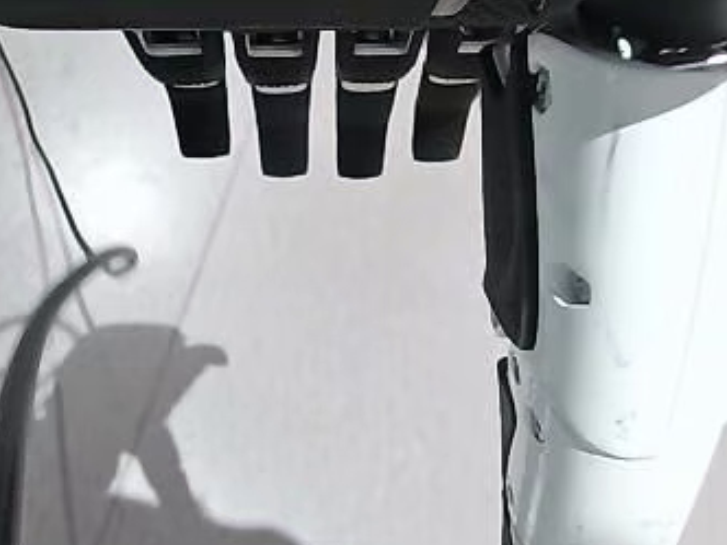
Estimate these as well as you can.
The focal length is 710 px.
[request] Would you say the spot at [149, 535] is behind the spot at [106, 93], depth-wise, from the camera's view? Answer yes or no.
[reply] No.
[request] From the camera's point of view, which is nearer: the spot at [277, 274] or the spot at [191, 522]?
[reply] spot at [191, 522]
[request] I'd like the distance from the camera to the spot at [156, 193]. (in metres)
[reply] 0.609
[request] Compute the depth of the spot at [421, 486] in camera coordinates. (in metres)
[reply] 0.601
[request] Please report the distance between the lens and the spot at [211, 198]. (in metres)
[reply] 0.624
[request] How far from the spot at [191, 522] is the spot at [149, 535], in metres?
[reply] 0.031
